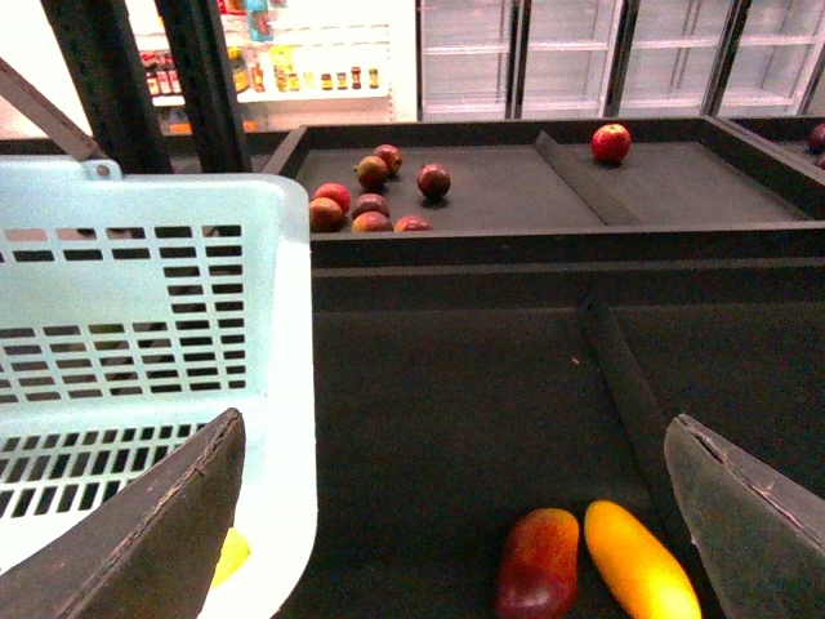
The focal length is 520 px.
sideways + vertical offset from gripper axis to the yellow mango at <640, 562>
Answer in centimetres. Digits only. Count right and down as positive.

[18.5, 33.0]

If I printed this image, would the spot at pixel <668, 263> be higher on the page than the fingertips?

Yes

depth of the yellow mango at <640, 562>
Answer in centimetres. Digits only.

43.3

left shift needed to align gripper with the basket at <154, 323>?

Yes

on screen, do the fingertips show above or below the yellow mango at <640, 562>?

Above

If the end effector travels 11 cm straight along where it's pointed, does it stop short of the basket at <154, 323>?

Yes

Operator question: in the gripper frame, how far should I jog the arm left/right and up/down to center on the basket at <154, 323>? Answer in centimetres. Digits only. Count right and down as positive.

[-20.7, 13.1]

